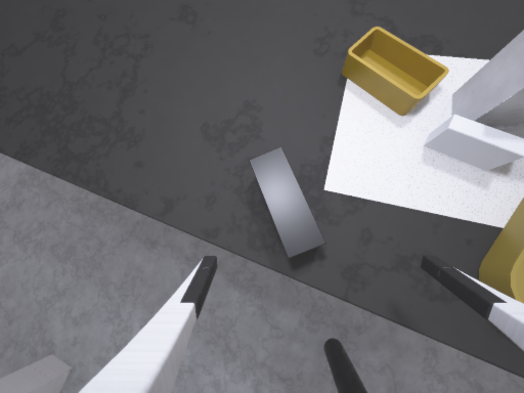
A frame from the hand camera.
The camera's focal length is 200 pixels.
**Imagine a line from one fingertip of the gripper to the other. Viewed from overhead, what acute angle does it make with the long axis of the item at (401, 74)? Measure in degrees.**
48°

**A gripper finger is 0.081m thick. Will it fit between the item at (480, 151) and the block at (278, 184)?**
yes

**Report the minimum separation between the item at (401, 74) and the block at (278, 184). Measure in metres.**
0.150m

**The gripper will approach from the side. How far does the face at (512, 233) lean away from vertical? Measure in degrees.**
0°

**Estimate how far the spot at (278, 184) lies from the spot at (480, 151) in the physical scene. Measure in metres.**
0.215m

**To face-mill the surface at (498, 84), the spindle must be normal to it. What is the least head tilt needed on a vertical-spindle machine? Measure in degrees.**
90°

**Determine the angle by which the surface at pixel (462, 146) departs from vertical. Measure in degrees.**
0°

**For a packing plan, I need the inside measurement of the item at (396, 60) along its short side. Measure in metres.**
0.047m

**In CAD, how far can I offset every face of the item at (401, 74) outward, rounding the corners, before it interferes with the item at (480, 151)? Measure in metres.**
0.036m

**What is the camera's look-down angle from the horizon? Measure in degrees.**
75°

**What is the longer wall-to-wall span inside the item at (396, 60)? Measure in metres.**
0.098m

